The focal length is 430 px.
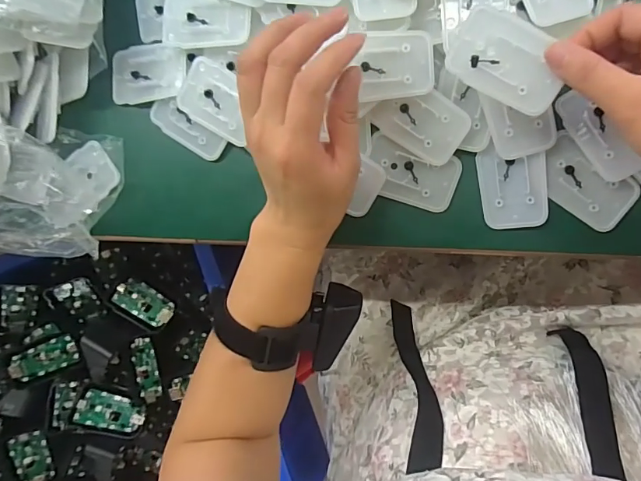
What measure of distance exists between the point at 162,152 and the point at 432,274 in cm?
28.4

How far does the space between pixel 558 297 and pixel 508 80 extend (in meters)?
0.250

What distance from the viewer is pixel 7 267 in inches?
21.17

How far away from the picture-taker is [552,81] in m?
0.231

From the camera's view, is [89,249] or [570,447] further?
[89,249]

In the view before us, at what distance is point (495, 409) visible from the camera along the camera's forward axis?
316mm

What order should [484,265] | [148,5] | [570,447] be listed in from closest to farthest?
[570,447] < [148,5] < [484,265]

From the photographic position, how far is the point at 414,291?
0.451 m

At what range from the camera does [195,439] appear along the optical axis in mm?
323

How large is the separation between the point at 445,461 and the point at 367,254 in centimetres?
21.2

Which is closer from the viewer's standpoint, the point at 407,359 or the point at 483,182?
the point at 483,182

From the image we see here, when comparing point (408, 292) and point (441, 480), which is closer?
point (441, 480)

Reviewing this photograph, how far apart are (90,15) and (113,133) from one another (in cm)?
8.7

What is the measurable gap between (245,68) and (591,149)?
0.228 m

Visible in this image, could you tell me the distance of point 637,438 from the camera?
0.287 m

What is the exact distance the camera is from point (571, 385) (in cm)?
30.6

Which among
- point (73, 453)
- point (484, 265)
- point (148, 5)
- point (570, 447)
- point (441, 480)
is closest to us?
point (441, 480)

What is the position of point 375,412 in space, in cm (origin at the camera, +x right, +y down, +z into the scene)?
(5.4, 15.5, 40.6)

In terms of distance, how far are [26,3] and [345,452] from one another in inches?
17.09

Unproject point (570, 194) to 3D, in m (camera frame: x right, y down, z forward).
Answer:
(0.174, -0.031, 0.277)

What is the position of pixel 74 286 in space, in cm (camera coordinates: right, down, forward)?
(-25.8, 4.7, 51.6)

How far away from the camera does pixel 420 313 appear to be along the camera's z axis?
440 millimetres

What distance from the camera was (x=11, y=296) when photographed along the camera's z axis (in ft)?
1.737
